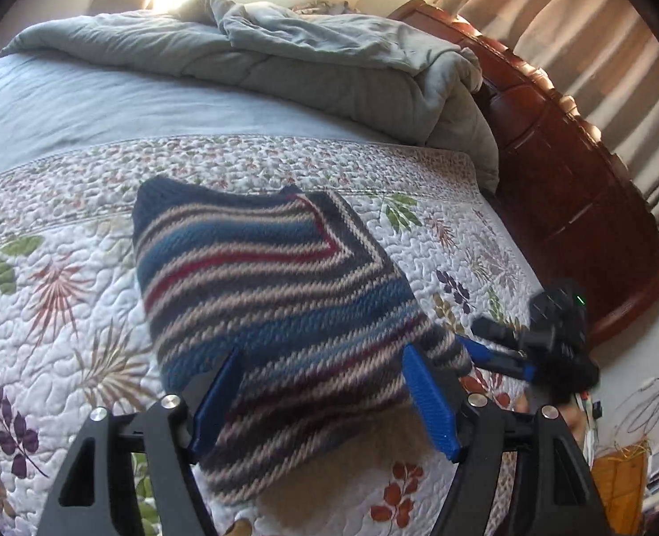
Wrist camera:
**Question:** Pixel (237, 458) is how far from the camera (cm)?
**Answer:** ~11.7 cm

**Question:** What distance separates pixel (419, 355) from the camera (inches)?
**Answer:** ~4.2 in

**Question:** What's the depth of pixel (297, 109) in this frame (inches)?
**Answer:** ~19.7 in

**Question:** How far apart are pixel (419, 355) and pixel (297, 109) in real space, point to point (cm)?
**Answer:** ~55.0 cm

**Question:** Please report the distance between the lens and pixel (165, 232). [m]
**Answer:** ~0.171 m

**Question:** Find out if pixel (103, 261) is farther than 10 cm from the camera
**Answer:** Yes

